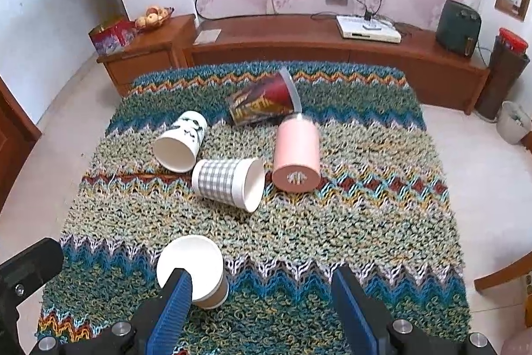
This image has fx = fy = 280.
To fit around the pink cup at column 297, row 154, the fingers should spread 6.1 cm.
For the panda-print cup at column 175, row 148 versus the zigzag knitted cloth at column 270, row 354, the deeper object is the panda-print cup.
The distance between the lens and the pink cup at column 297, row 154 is 35.1 cm.
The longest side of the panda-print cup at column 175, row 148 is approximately 10.1 cm.
